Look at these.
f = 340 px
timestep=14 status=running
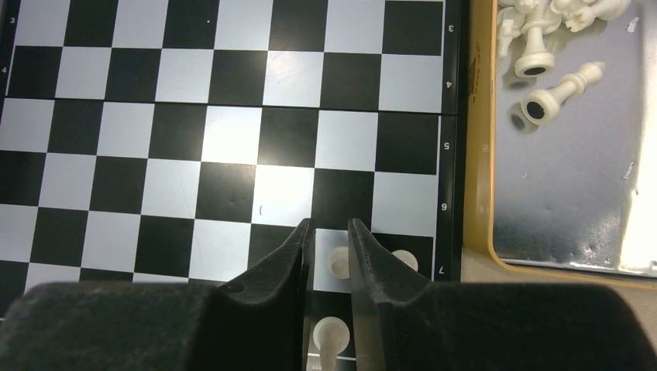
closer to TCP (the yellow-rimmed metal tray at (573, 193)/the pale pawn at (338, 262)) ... the pale pawn
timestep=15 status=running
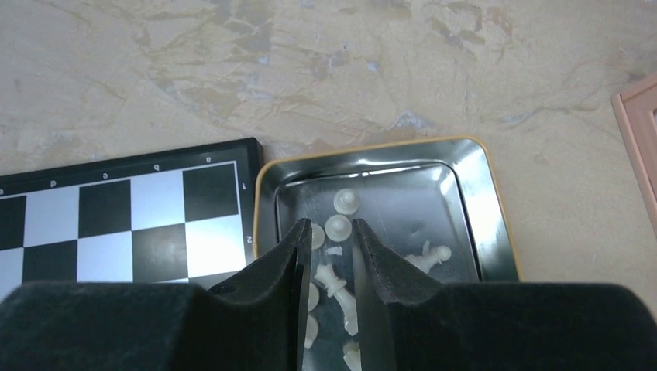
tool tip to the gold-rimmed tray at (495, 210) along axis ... 11 mm
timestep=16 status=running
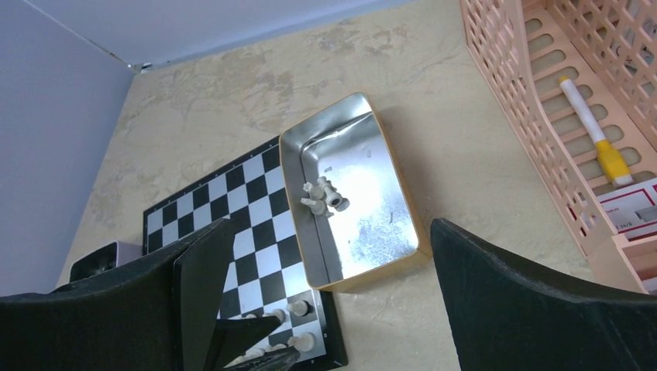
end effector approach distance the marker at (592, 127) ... 136 mm
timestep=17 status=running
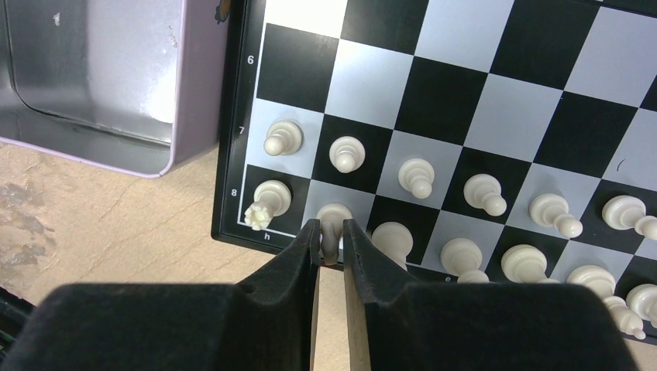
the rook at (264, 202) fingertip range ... 31 mm
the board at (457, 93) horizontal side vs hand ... right
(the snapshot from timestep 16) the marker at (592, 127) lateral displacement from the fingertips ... 220 mm right
